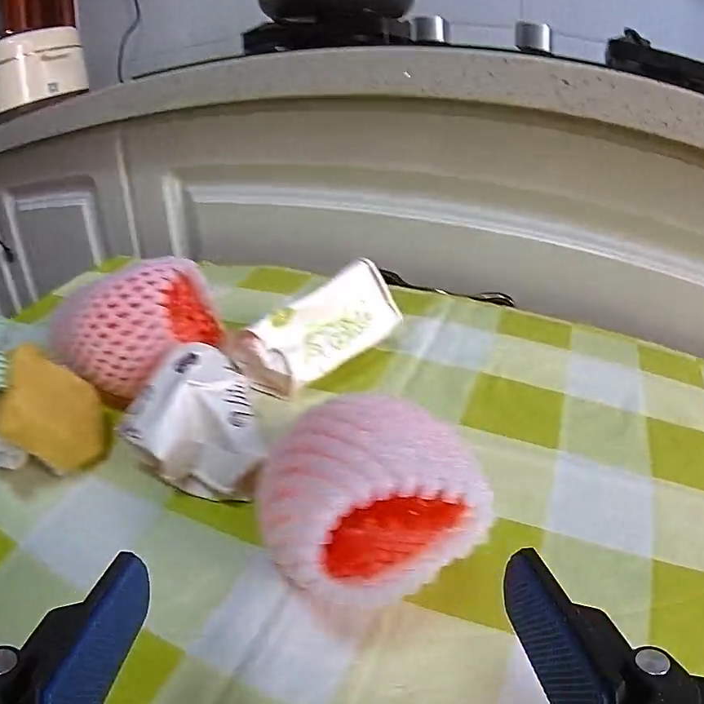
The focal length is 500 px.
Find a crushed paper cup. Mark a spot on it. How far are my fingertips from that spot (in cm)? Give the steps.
Where the fingertips would meet: pixel (333, 565), depth ≈ 12.9 cm
Crushed paper cup: pixel (316, 331), depth ≈ 28.8 cm
Ahead = object depth − fingertip depth = 28.8 − 12.9 = 15.9 cm
Right of the fingertips ≈ -0.8 cm
Down from the fingertips ≈ -9.2 cm
Straight-line distance = √(ahead² + right² + down²) = √(15.9² + (-0.8)² + (-9.2)²) = 18.4 cm
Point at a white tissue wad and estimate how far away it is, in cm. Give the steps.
Pixel: (194, 427)
Edges: (167, 483), (244, 378)
Size in the image = √((244 − 167)² + (483 − 378)²) = 130 px
True size ≈ 6.2 cm
Distance = focal length × true size ÷ size in the image = 500 × 6.2 ÷ 130 = 23.8 cm
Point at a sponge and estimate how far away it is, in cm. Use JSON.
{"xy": [49, 413], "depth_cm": 22.0}
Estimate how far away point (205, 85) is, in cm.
36.4
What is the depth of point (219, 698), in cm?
15.9
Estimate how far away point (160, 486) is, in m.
0.243
